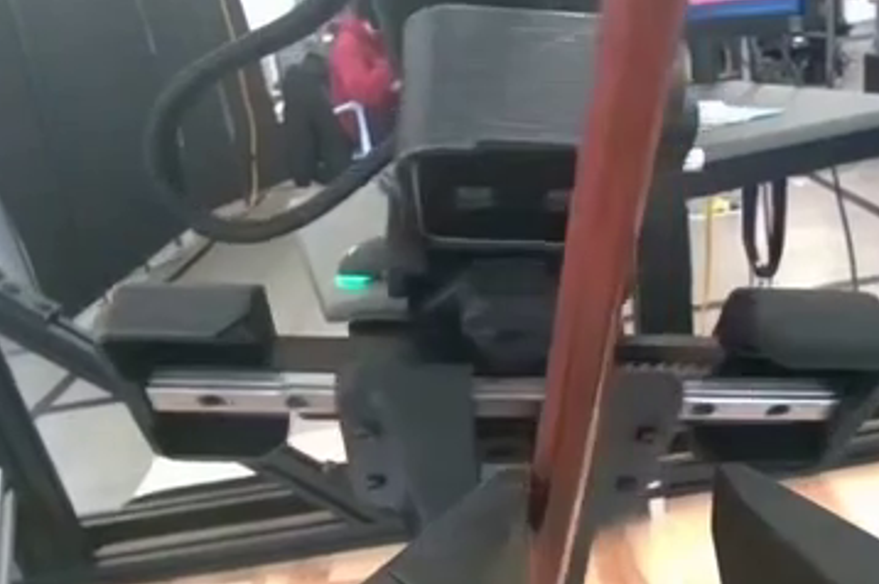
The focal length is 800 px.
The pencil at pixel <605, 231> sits 1.5 in from the gripper's fingertips.
